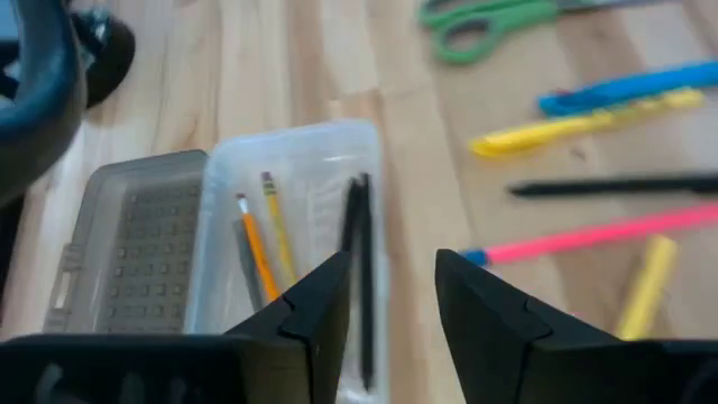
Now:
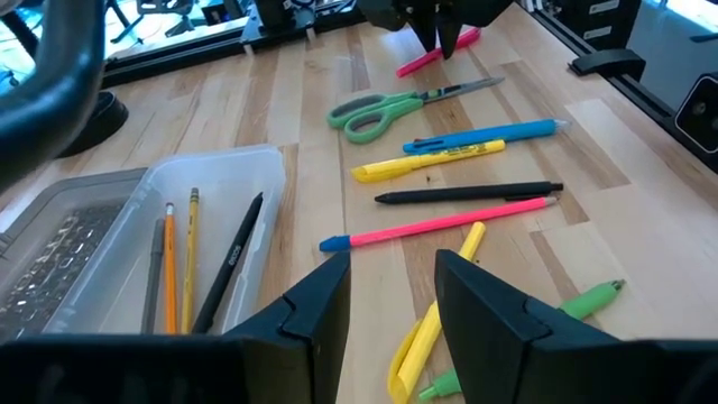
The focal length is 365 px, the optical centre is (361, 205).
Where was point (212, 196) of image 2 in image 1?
[289, 180]
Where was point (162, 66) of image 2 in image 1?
out of view
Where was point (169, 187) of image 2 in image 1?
[235, 174]
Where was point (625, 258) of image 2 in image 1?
out of view
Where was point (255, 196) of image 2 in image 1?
[345, 181]
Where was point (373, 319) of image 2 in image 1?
hidden
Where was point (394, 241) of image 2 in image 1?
[545, 259]
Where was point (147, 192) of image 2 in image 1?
[214, 190]
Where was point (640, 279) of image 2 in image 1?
out of view
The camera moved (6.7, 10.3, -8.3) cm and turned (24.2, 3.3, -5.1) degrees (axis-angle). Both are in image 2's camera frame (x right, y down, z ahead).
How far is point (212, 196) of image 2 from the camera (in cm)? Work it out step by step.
Match in image 1: (289, 180)
Lens distortion: small
With the camera's turn undone = (289, 180) rotated by (-24.2, -3.3, 5.1) degrees = (257, 332)
Shift in y = 332 - 196 = 136 px
Pixels from centre = 332 - 205 = 127 px
Depth = (focal length * move down - pixels from centre * move ahead) / shift = (365 * 10.3 - 127 * (-8.3)) / 136 = (3759.5 - (-1054.1)) / 136 = 4813.6 / 136 = 35.4 cm
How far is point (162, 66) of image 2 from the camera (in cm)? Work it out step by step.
Match in image 1: out of view, so can't triangulate
Depth by eye: about 61.6 cm
